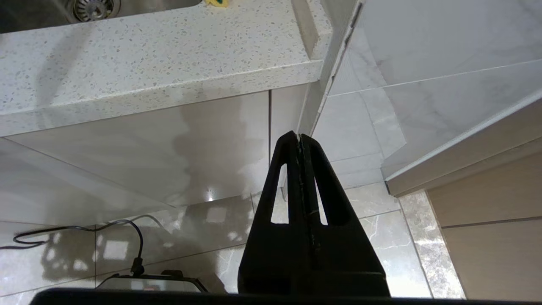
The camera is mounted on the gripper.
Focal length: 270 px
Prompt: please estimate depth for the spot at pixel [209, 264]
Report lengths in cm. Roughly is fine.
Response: 110

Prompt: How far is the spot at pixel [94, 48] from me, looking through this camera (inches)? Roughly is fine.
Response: 12

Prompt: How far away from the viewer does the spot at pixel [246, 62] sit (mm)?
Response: 289

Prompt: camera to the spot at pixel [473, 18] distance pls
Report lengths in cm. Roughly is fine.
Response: 27

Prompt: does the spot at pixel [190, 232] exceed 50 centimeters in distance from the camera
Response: yep

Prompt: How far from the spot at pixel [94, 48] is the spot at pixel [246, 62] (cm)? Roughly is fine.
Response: 17

